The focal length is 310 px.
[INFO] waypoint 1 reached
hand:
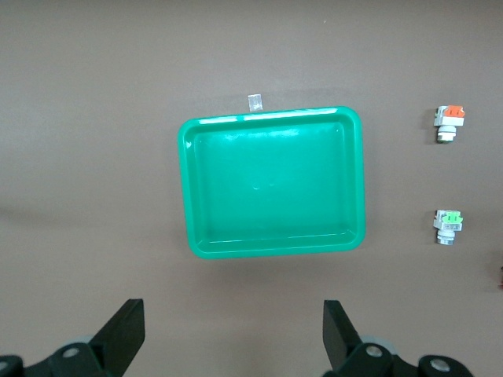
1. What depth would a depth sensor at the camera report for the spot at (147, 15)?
approx. 55.1 centimetres
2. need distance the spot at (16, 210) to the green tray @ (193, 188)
approx. 37.8 centimetres
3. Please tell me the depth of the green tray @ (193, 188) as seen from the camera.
approx. 56.6 centimetres
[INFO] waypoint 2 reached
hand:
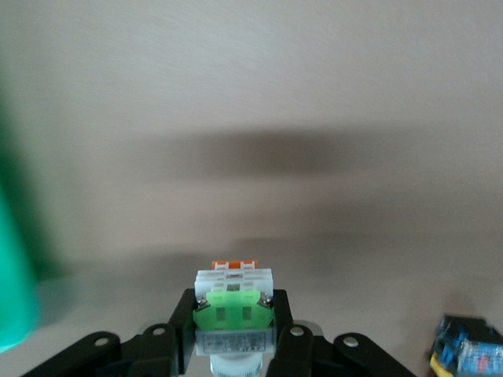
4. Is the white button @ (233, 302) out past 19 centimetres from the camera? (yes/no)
no
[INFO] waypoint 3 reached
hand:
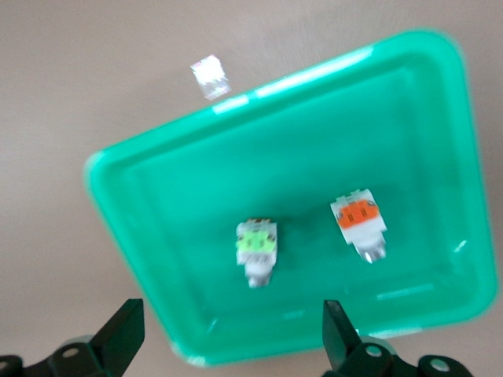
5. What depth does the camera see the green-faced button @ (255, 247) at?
approx. 28.2 centimetres
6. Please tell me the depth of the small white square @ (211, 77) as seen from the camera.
approx. 27.1 centimetres
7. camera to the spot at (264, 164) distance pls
approx. 29.1 centimetres
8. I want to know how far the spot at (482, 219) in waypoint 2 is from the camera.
approx. 21.0 centimetres
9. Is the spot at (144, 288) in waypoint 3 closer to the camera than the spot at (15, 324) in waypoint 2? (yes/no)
no
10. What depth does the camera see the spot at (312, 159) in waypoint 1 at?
approx. 57.6 centimetres
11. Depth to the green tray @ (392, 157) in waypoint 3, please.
approx. 27.4 centimetres
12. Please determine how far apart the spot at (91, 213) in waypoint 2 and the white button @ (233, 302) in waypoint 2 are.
approx. 12.3 centimetres
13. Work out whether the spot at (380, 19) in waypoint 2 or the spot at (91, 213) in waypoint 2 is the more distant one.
the spot at (91, 213) in waypoint 2
